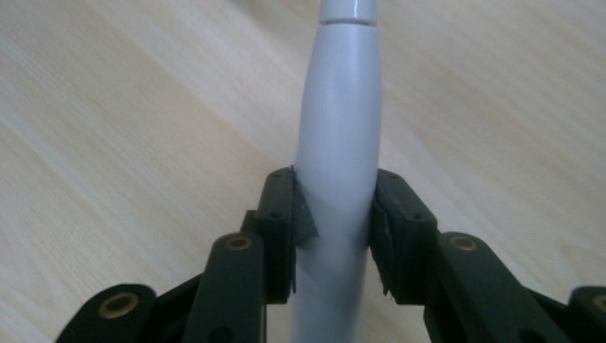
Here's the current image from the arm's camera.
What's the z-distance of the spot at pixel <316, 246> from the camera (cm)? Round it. 9cm.
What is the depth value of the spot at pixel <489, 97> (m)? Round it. 0.17m.
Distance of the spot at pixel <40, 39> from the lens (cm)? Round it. 18cm.
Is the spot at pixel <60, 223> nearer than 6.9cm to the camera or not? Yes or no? No.
